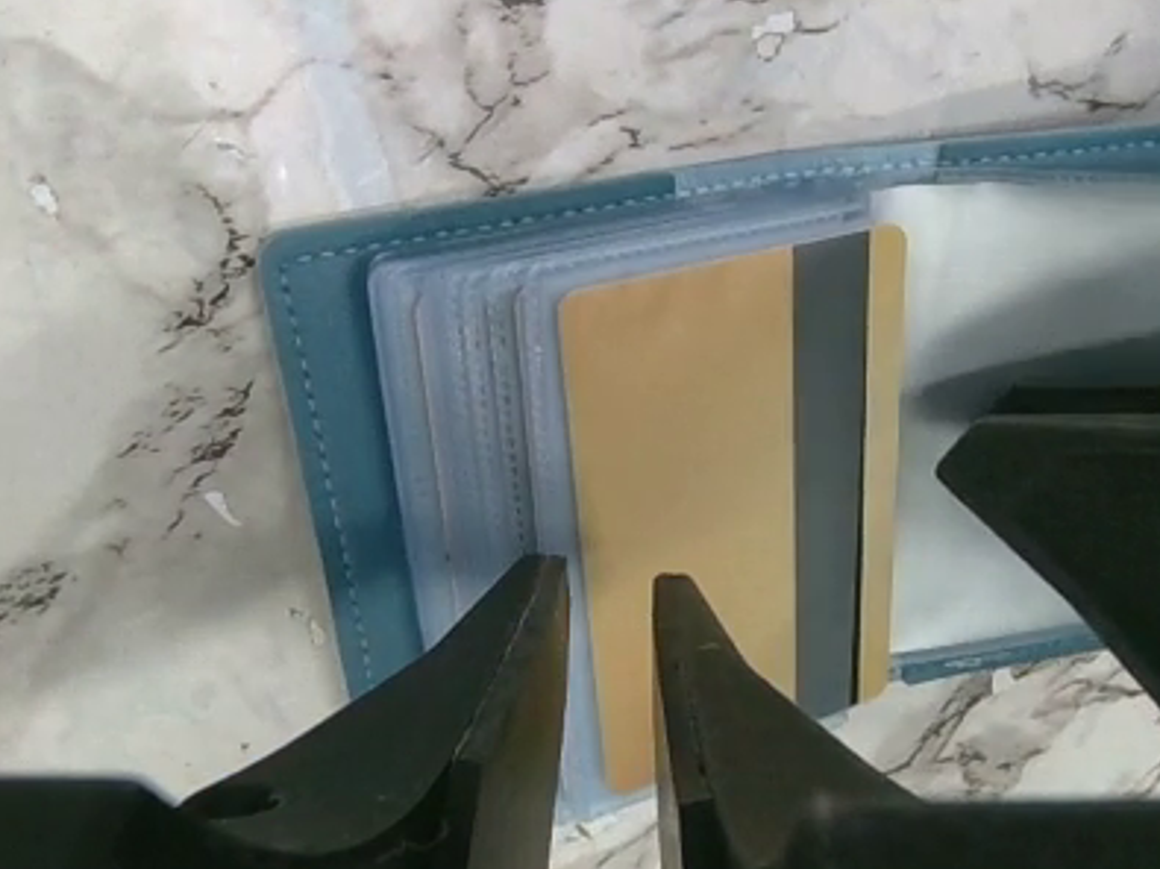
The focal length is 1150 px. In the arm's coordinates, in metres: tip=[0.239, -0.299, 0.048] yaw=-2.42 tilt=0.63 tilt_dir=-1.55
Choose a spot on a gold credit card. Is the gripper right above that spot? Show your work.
Gold credit card: at (715, 474)
Spot straight below the gripper: (548, 542)
Offset right in the picture ≈ 0.025 m
Offset up in the picture ≈ 0.007 m
Picture right, in the arm's axes = (cos(yaw), sin(yaw)) = (cos(-2.42), sin(-2.42)) = (-0.751, -0.661)
Picture up, in the arm's axes = (-sin(yaw), cos(yaw)) = (0.661, -0.751)
Move = offset right × picture right + offset up × picture up = 0.025 × (-0.751, -0.661) + 0.007 × (0.661, -0.751) = (-0.014, -0.022) m
Target = tip + move = (0.239, -0.299) + (-0.014, -0.022) = (0.225, -0.321) m
Distance to move = √((-0.014)² + (-0.022)²) = 0.026 m
Lined up (within 0.02 m)? 0.026 ≥ 0.02, so no
